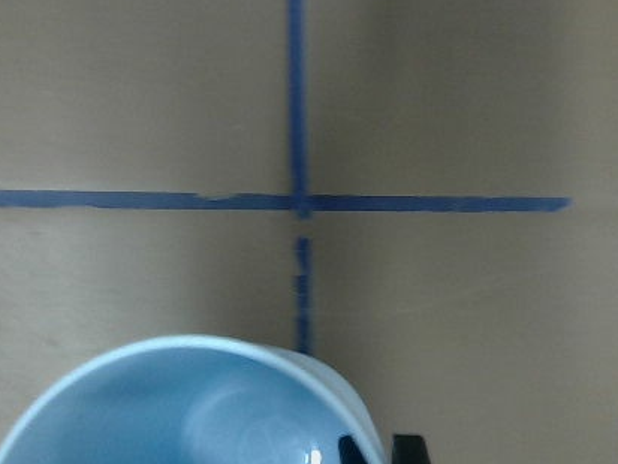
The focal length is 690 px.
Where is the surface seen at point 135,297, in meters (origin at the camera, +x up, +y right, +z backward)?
(-0.039, -0.104, -0.419)

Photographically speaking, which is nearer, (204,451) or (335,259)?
(204,451)

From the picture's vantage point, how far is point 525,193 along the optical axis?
414 millimetres

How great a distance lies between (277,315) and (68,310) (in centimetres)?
12.5

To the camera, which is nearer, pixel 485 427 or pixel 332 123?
pixel 332 123

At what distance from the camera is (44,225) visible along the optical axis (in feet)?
1.35

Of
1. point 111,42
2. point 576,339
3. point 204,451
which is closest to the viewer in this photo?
point 204,451

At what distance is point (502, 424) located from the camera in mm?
434

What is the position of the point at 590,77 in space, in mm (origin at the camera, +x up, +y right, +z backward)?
(92, 166, -406)

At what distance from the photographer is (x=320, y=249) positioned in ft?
1.37

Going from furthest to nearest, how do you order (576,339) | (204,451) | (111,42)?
(576,339) > (111,42) > (204,451)

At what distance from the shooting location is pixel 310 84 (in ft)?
1.32

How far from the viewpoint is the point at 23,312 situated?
418 mm

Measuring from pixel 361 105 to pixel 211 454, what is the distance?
24.7 cm

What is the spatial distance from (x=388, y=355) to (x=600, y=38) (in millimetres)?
227

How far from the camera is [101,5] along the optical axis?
1.296 ft

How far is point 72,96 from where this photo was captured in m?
0.40

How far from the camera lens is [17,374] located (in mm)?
423

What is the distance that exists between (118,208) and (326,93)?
5.49 inches

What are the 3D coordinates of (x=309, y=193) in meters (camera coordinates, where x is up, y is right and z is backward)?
(0.023, 0.000, -0.412)

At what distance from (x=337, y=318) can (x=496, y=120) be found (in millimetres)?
152

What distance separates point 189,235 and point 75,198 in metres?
0.07
